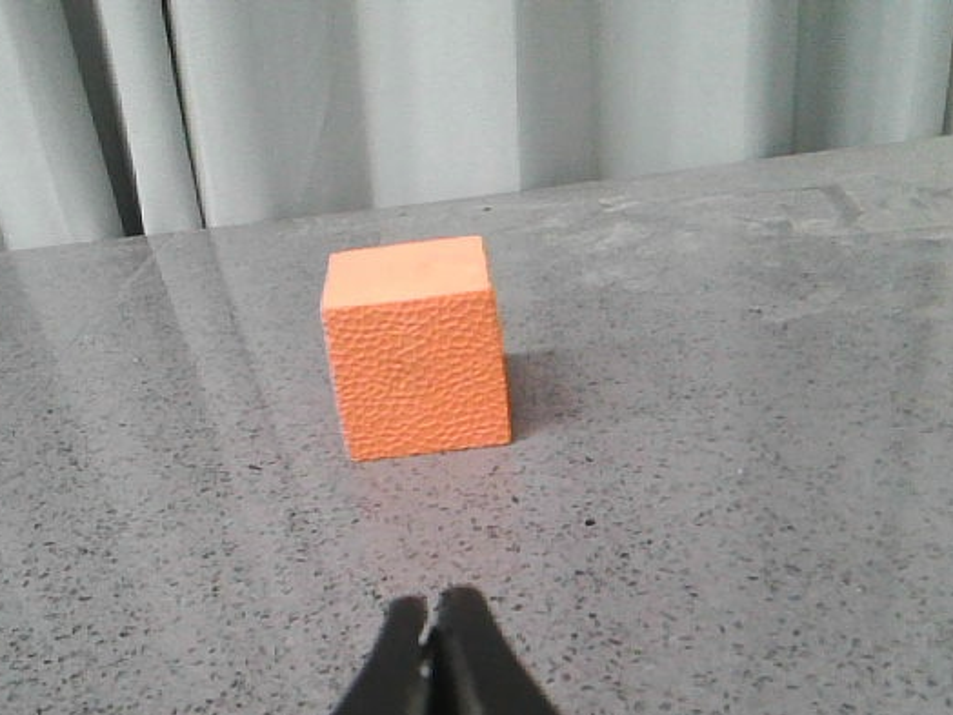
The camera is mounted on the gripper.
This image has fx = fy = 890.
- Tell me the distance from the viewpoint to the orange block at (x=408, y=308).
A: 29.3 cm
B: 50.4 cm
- A
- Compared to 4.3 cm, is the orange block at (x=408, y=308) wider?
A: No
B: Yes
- B
